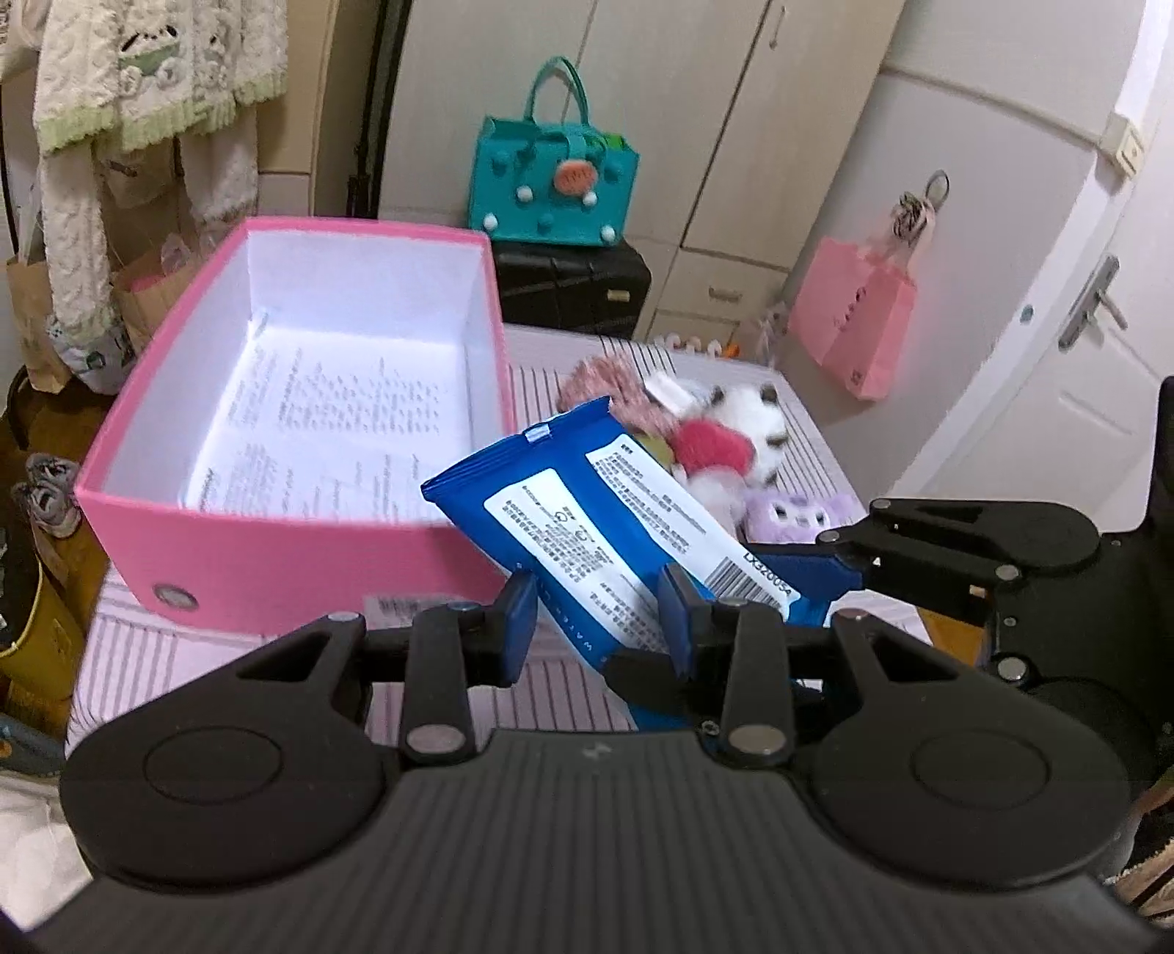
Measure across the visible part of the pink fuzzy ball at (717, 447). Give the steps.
True size ≈ 5.9 cm
Opposite edges: (671, 447), (753, 447)
Apparent size = 753 - 671 = 82 px
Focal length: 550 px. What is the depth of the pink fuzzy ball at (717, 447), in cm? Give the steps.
Depth = focal length * true size / apparent size = 550 * 5.9 / 82 = 39.6 cm
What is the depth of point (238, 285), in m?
0.35
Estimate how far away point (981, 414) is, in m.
0.87
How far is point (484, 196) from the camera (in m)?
0.89
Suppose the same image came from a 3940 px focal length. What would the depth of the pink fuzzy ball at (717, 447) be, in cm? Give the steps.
Depth = focal length * true size / apparent size = 3940 * 5.9 / 82 = 283.5 cm
